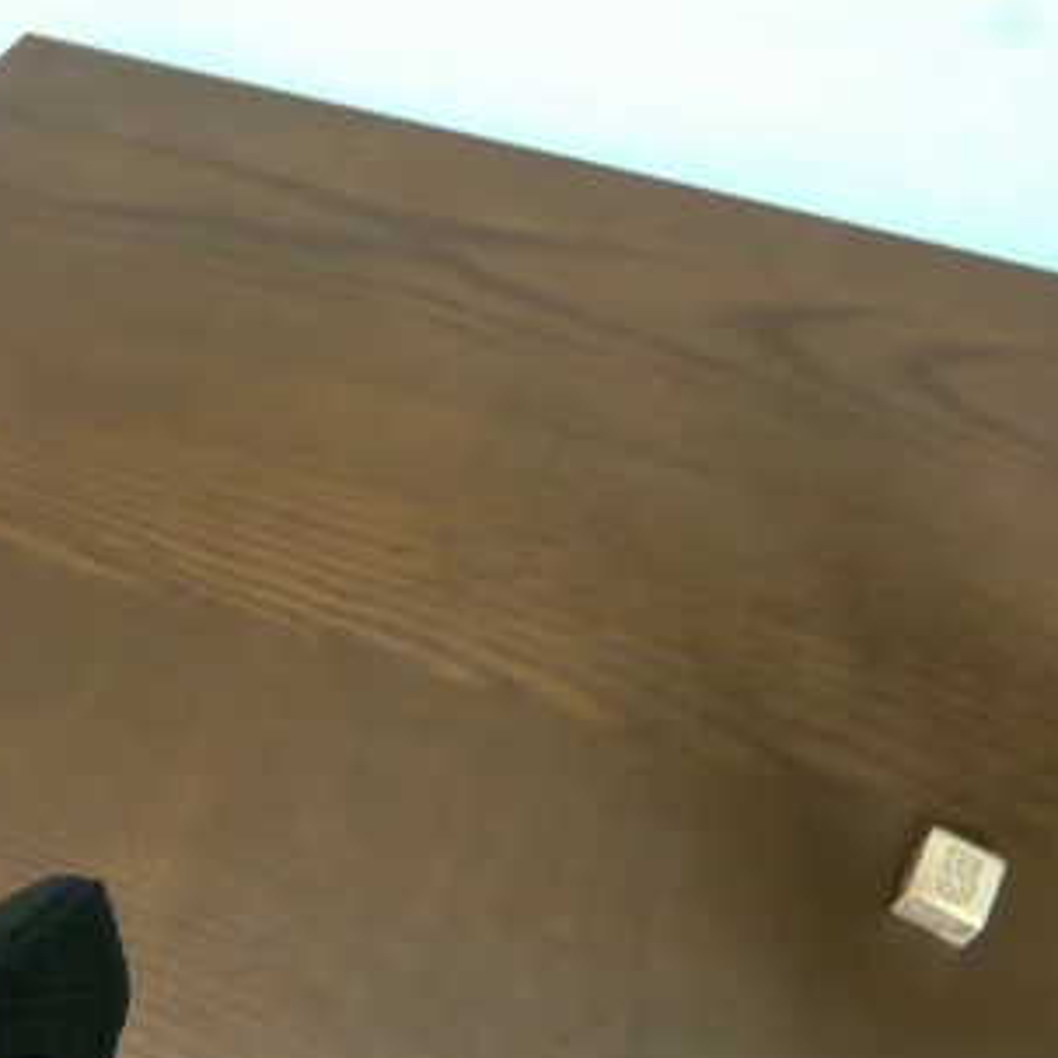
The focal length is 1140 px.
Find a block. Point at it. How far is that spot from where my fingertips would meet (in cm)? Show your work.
Where the fingertips would meet: at (621, 940), depth ≈ 9.5 cm
Block: at (954, 871), depth ≈ 42.8 cm
Ahead = object depth - fingertip depth = 42.8 - 9.5 = 33.3 cm
Right of the fingertips ≈ 12.2 cm
Down from the fingertips ≈ 9.2 cm
Straight-line distance = √(ahead² + right² + down²) = √(33.3² + 12.2² + 9.2²) = 36.6 cm
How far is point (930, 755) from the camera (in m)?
0.486
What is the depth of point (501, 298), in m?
0.625
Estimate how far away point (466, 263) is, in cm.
63.8
